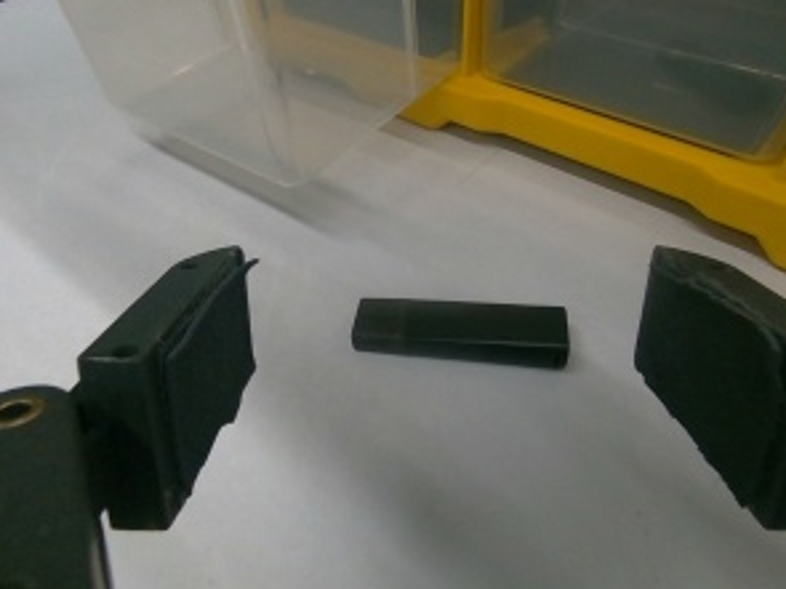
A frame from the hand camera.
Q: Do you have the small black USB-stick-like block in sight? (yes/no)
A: Yes.
